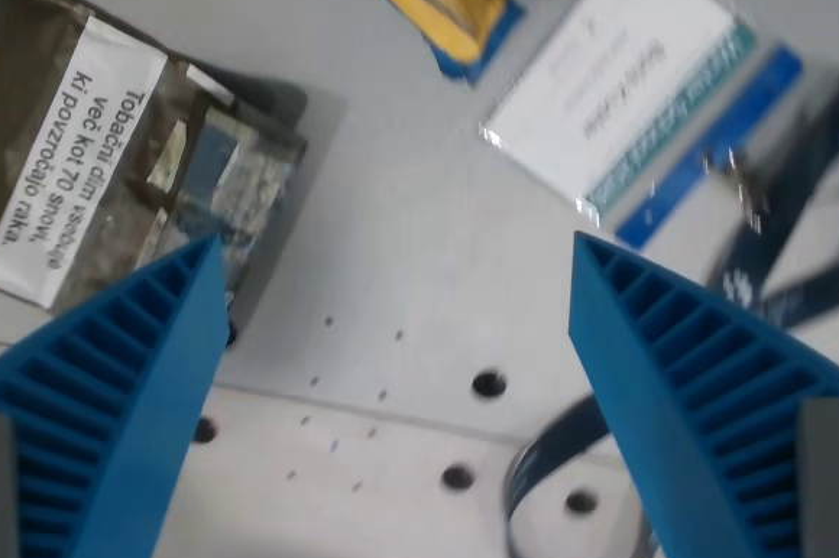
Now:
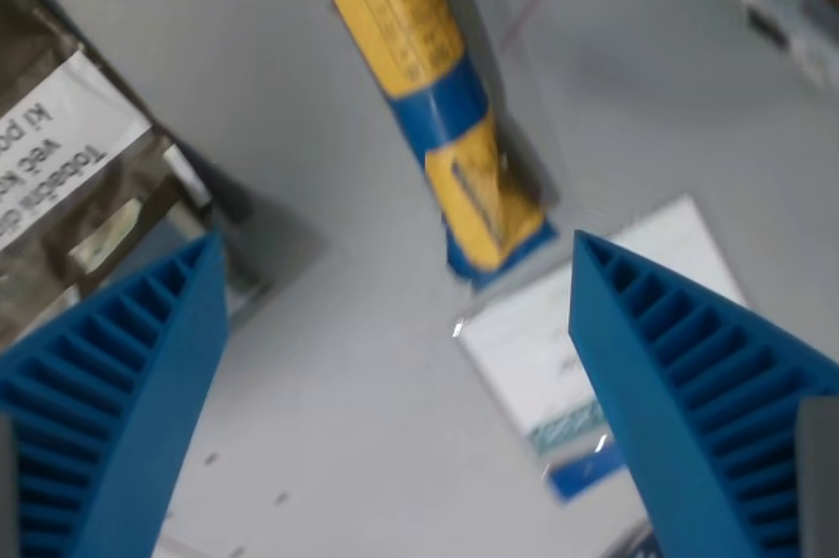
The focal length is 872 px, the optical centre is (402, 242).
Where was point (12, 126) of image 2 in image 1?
[66, 97]
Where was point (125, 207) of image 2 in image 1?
[174, 131]
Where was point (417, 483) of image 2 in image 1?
[504, 282]
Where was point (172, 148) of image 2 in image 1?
[190, 67]
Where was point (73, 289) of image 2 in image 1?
[161, 212]
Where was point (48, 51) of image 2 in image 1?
[68, 25]
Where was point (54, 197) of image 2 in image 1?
[120, 144]
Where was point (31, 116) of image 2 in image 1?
[76, 83]
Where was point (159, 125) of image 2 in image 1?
[173, 53]
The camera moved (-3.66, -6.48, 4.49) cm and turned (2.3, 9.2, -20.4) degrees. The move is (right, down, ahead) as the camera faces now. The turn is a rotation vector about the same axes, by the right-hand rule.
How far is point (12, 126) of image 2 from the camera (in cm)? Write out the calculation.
Same point in image 1: (66, 97)
Lens distortion: small
With the camera's turn undone = (66, 97) rotated by (-2.3, -9.2, 20.4) degrees = (-27, -18)
Parallax in y = -18 - 126 = -144 px
Pixels from centre = -18 - 242 = -260 px
Depth = (focal length * move down - pixels from centre * move ahead) / parallax = (872 * (-6.48) - (-260) * 4.49) / (-144) = (-5650.56 - (-1167.4)) / (-144) = -4483.16 / (-144) = 31.1 cm
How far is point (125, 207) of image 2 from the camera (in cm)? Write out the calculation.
Same point in image 1: (174, 131)
Lens distortion: small
With the camera's turn undone = (174, 131) rotated by (-2.3, -9.2, 20.4) degrees = (72, 60)
Parallax in y = 60 - 207 = -147 px
Pixels from centre = 60 - 242 = -182 px
Depth = (focal length * move down - pixels from centre * move ahead) / parallax = (872 * (-6.48) - (-182) * 4.49) / (-147) = (-5650.56 - (-817.18)) / (-147) = -4833.38 / (-147) = 32.9 cm
